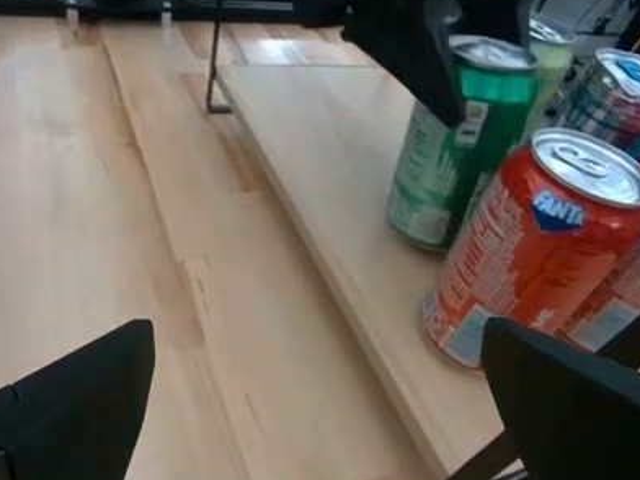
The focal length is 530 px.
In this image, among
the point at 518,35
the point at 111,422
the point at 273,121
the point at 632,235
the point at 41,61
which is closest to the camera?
the point at 111,422

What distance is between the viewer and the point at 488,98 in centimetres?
29.1

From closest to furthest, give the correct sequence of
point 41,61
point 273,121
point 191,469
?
point 191,469
point 273,121
point 41,61

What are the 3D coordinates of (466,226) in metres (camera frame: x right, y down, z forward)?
(0.073, -0.007, 0.275)

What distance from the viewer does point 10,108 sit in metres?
0.443

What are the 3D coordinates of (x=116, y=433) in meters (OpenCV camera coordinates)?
(-0.034, 0.032, 0.084)

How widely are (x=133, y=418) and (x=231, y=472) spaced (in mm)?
198

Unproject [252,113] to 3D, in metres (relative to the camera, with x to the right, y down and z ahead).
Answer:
(-0.058, -0.106, 0.441)

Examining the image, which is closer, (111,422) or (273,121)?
(111,422)

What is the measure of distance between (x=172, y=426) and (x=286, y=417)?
6.4cm

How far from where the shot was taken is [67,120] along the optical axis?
17.71 inches

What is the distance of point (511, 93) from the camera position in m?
0.292

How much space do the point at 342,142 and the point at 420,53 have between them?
16.6 cm

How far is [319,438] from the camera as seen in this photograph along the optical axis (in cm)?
29.5

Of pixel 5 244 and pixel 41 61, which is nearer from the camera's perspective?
pixel 5 244

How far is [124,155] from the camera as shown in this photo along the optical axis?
1.422 feet

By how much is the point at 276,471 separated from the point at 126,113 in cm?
35.3

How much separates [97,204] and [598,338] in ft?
1.135

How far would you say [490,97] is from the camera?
11.44 inches

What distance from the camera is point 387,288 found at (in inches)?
13.09

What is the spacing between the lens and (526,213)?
0.776ft

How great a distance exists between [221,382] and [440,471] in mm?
127

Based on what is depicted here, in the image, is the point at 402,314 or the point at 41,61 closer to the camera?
the point at 402,314
